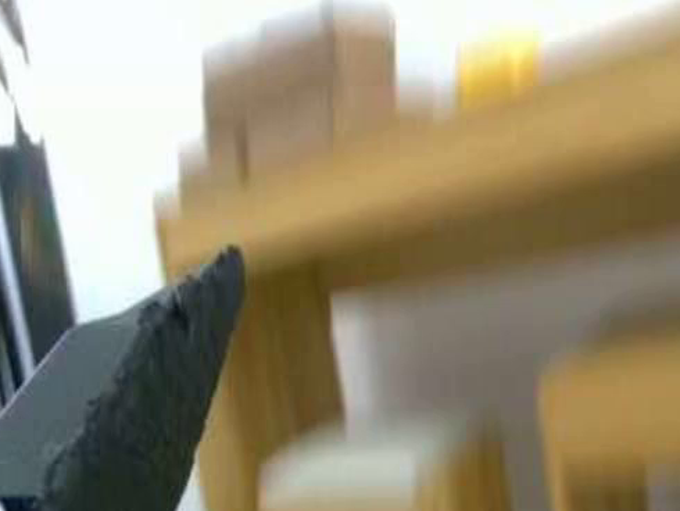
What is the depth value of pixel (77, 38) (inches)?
Around 83.3 inches.

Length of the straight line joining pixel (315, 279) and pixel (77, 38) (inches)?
I'd say 41.4 inches.

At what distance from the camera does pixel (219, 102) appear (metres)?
Close to 1.176 metres.

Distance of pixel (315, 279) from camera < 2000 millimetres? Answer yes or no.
yes

